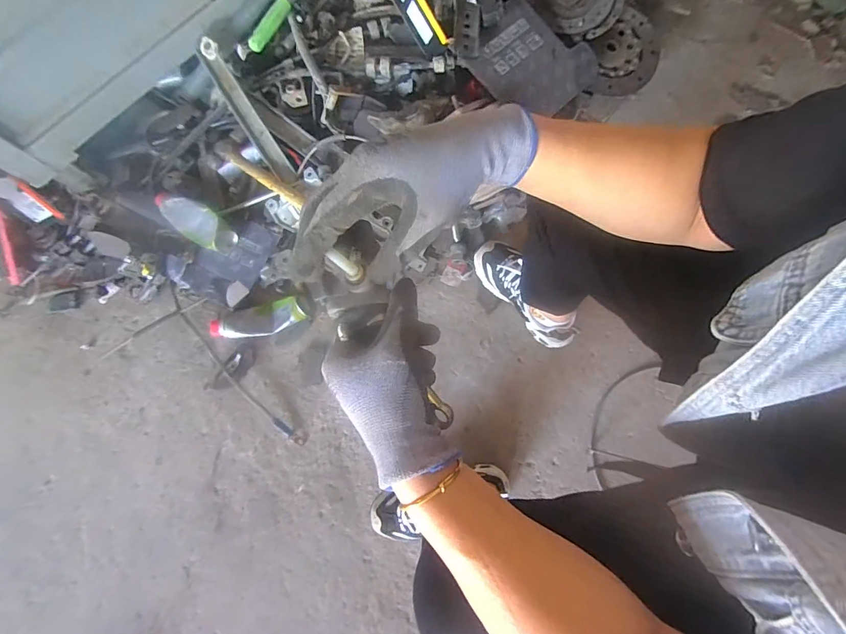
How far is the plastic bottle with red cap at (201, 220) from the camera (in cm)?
81.9
